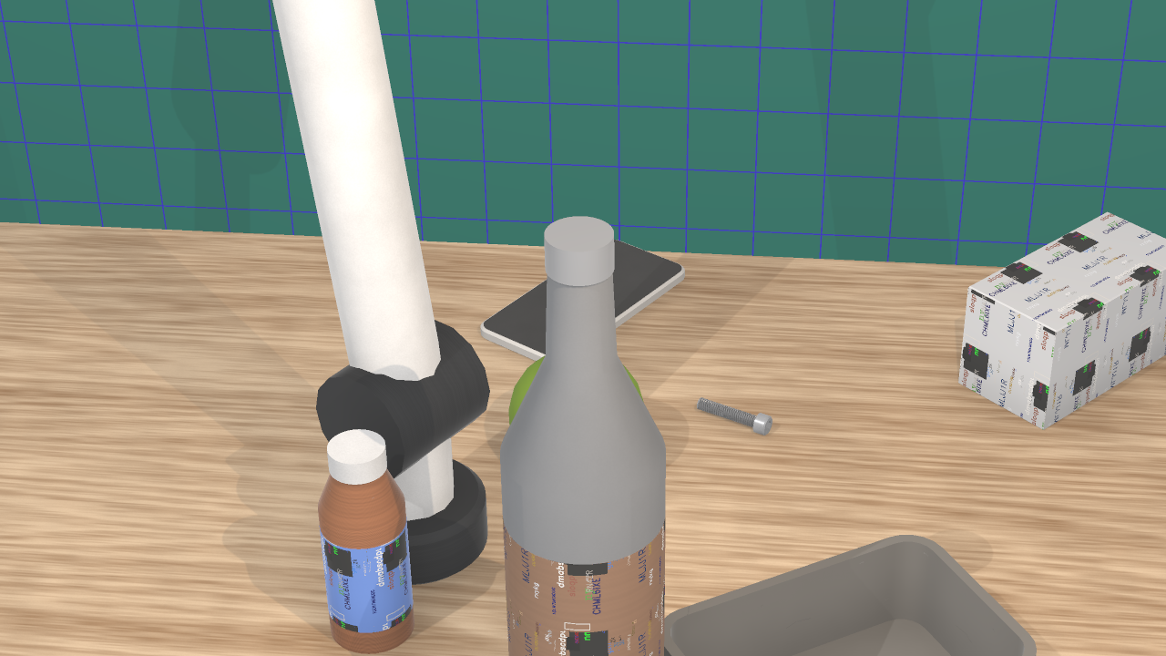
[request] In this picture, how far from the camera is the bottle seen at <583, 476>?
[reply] The camera is separated from the bottle seen at <583, 476> by 3.0 ft.
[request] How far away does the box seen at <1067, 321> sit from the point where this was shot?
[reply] The distance from the camera to the box seen at <1067, 321> comes out to 4.1 ft.
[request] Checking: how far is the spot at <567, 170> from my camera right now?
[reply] The spot at <567, 170> has a depth from the camera of 5.5 ft.
